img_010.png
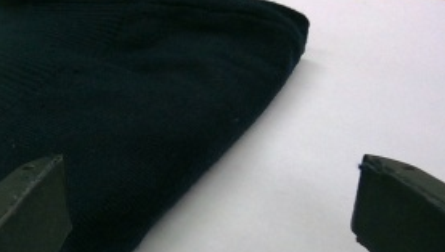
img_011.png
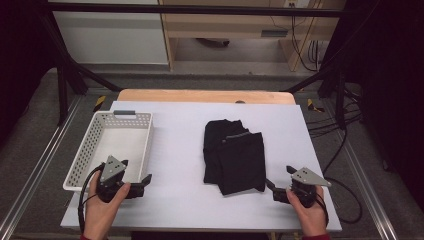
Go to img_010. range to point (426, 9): 33.8 centimetres
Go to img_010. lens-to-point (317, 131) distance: 20.3 centimetres
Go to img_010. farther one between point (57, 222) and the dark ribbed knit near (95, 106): the dark ribbed knit near (95, 106)
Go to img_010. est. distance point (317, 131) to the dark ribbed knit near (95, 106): 12.1 centimetres
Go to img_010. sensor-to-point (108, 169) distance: 13.6 centimetres
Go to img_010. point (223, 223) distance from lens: 15.3 centimetres
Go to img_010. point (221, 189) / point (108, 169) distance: 5.6 centimetres
